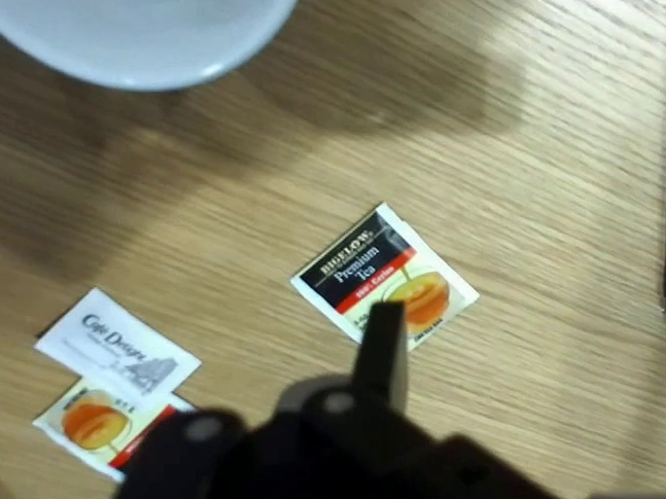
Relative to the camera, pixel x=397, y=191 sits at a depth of 0.31 meters.
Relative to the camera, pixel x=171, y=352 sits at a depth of 0.35 meters.
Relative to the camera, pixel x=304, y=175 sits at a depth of 0.31 meters.
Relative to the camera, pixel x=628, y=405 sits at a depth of 0.36 meters.
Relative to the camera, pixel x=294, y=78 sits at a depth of 0.29 meters.
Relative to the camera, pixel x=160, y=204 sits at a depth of 0.32 meters.
